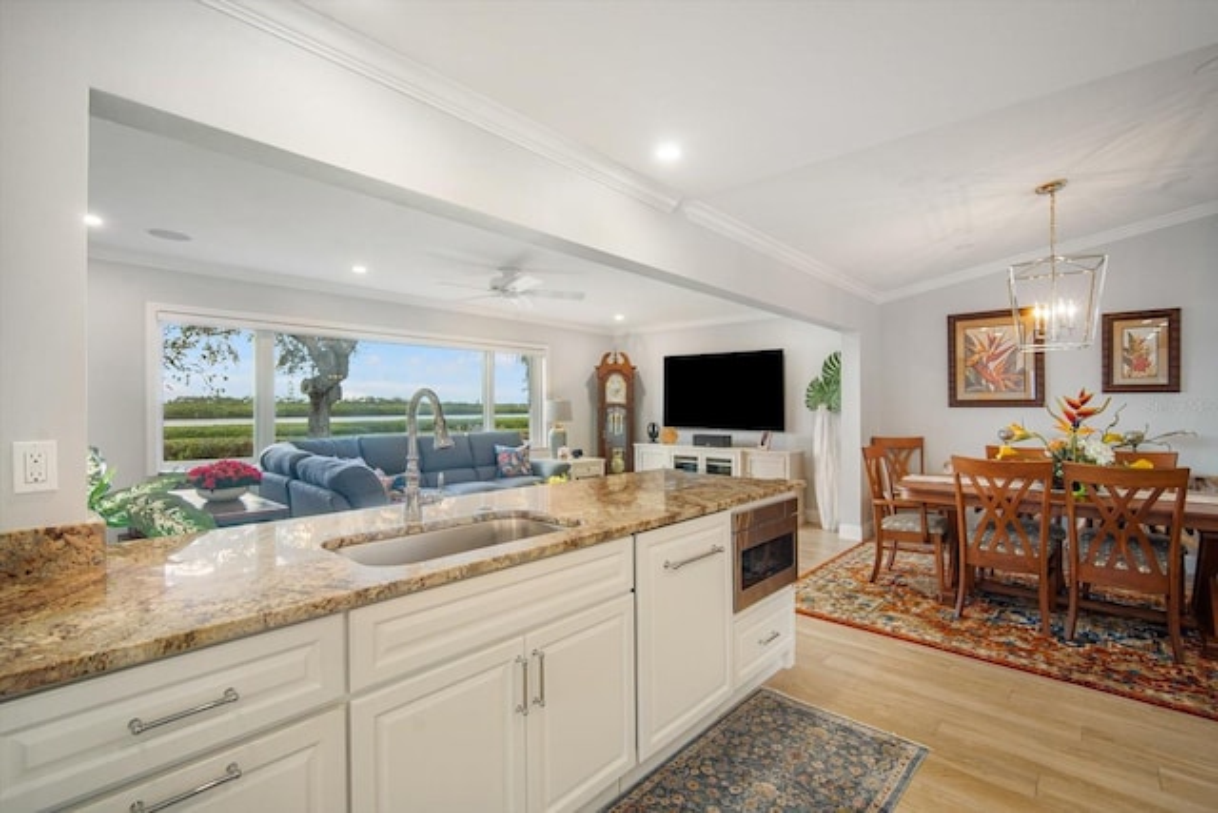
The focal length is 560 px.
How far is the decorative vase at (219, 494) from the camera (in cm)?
365.8
